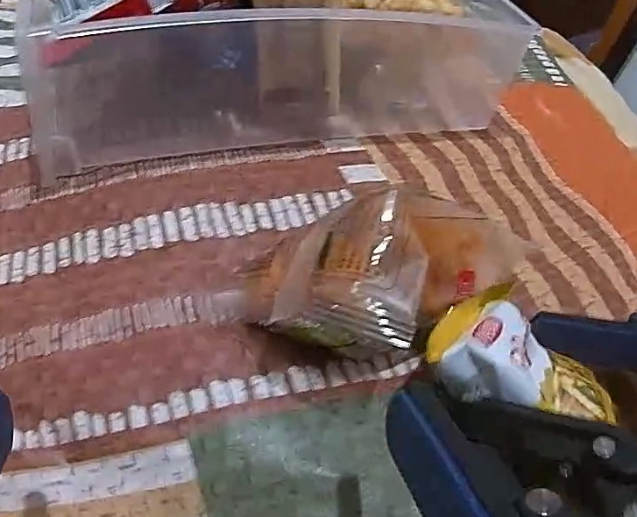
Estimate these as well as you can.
Report the depth value at the spot at (95, 31). (in millimetres) Digits only. 164
What's the camera depth reading for the spot at (338, 320)? (in millimetres) Digits only. 155
Which of the two, the spot at (252, 437) or the spot at (430, 145), is further from the camera? spot at (430, 145)
